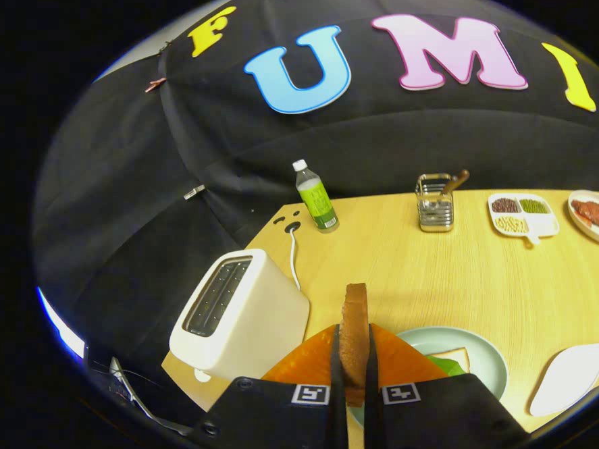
estimated depth of the white toaster located at 242,317: 22.3 centimeters.
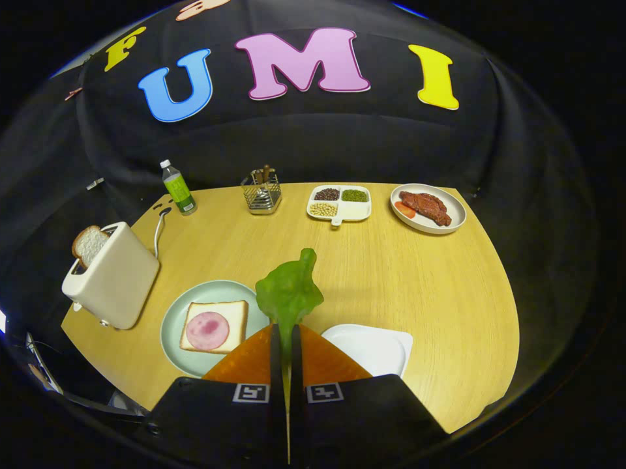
estimated depth of the bottle located at 177,188: 54.8 centimeters.
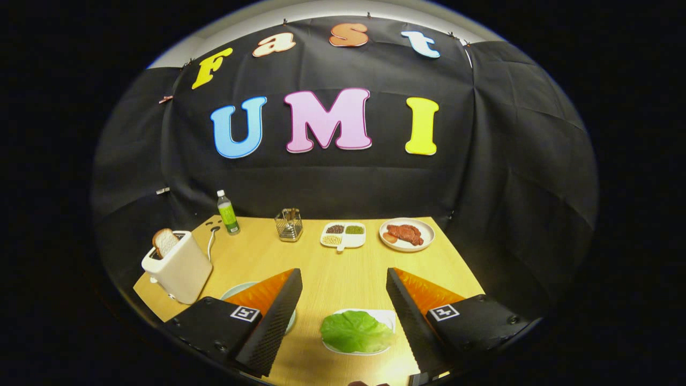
estimated depth of the point at 352,223: 68.5 centimeters.
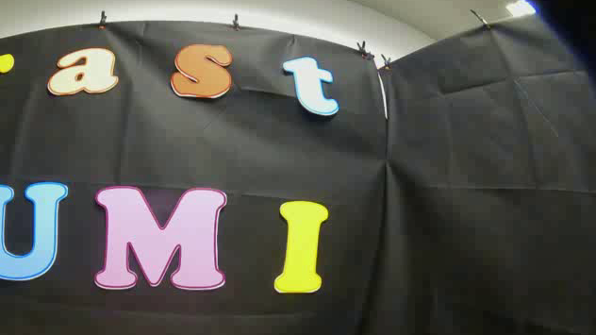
estimated depth of the point at 189,230: 77.5 centimeters.
